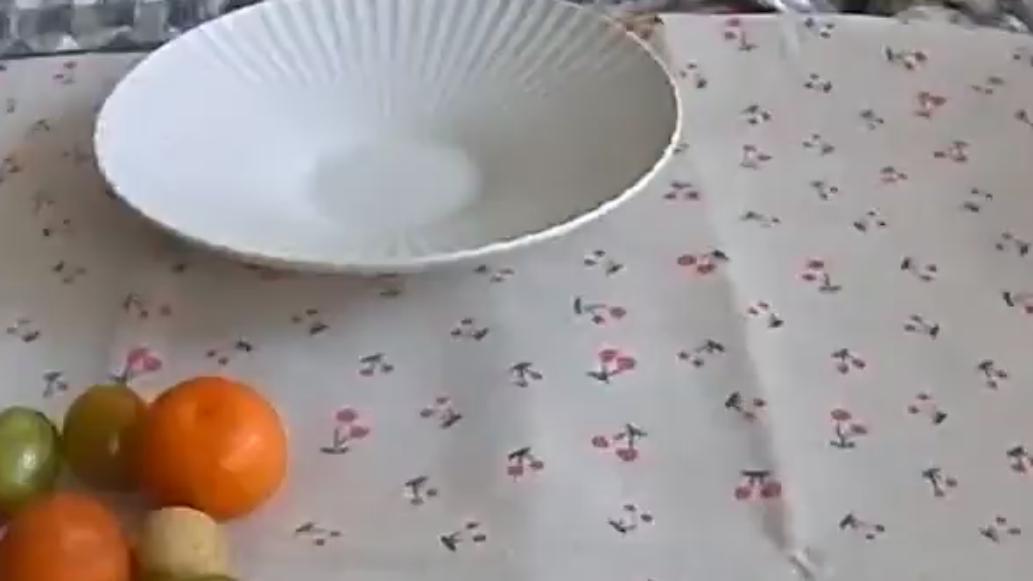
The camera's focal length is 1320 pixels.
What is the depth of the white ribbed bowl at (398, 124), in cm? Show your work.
Physical size ≈ 21.1 cm
Edge pixels: (97, 125), (678, 125)
Apparent size = 678 − 97 = 581 px
Depth = focal length × physical size ÷ apparent size = 1320 × 21.1 ÷ 581 = 47.9 cm
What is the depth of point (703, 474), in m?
0.370
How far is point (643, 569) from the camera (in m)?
0.343
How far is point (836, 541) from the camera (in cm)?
34.4
